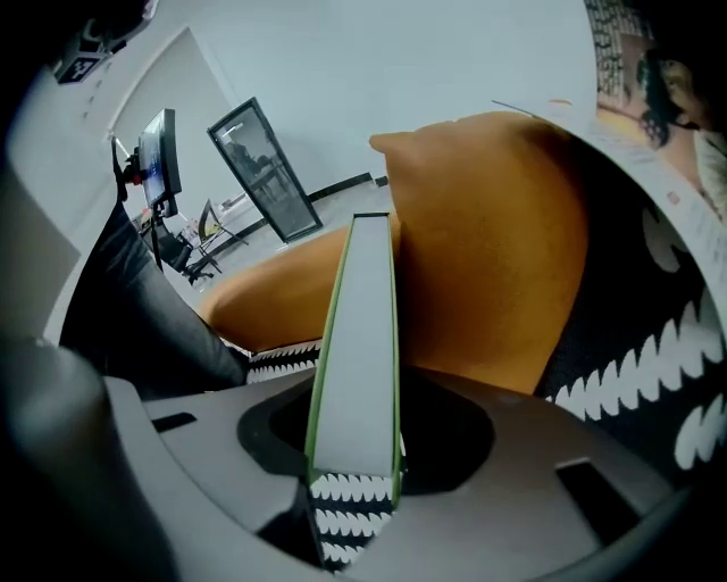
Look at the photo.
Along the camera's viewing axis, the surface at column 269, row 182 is 108.8 centimetres out.
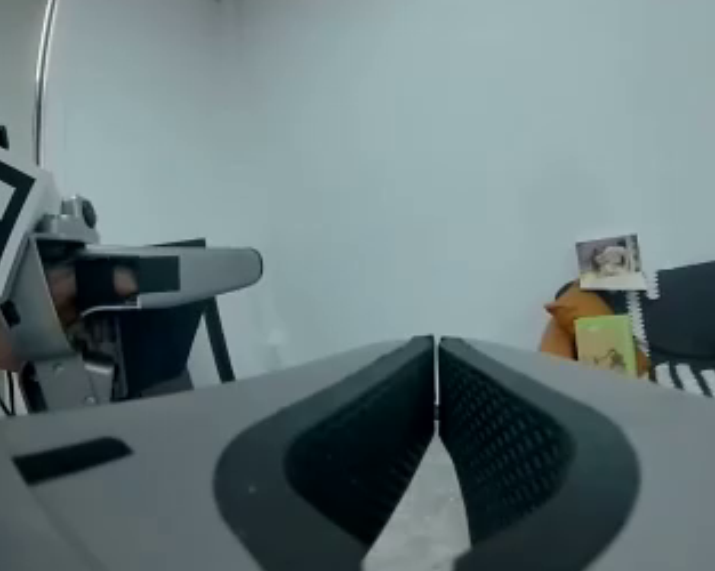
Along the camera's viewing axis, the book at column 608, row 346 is 87.3 centimetres out.
